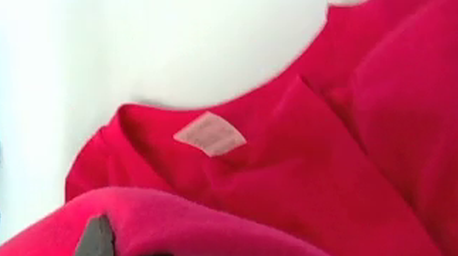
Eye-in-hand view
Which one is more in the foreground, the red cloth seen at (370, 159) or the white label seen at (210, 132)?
red cloth
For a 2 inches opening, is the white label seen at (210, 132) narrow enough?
Yes
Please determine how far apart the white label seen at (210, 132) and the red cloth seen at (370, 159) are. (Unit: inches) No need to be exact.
4
